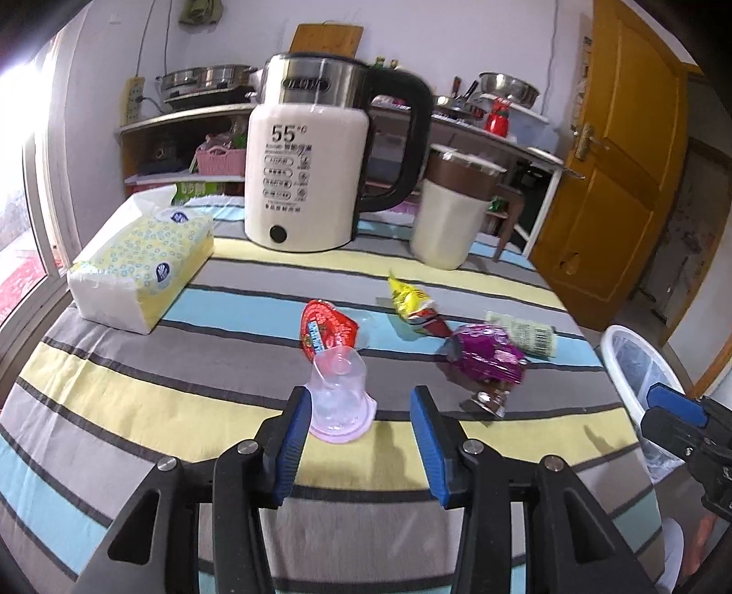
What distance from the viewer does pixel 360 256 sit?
31.3 centimetres

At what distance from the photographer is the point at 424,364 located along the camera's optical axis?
203 mm

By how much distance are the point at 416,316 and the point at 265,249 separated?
18.9cm

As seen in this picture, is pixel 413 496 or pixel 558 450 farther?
pixel 558 450

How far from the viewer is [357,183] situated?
0.950ft

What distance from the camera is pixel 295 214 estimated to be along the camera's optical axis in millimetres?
270

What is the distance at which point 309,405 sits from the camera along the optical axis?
0.371 ft

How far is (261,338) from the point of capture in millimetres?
196

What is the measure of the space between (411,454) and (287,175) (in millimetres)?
259

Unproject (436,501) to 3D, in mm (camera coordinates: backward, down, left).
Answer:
(-125, 99, -40)

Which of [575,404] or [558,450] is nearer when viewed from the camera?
[558,450]

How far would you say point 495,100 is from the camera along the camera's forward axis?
0.658 metres

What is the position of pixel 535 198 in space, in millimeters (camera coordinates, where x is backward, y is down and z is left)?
(-960, -521, -738)

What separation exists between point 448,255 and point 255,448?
293 mm

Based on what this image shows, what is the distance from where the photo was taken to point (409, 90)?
0.217 meters

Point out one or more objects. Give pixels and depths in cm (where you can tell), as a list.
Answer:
- white kettle [304,178]: 24.7 cm
- brown lid [462,174]: 24.7 cm
- wooden door [622,169]
- red foil lid [326,327]: 16.9 cm
- yellow wrapper [410,304]: 20.7 cm
- striped tablecloth [137,402]: 13.1 cm

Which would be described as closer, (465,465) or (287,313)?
(465,465)

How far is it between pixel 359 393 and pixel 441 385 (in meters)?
0.073
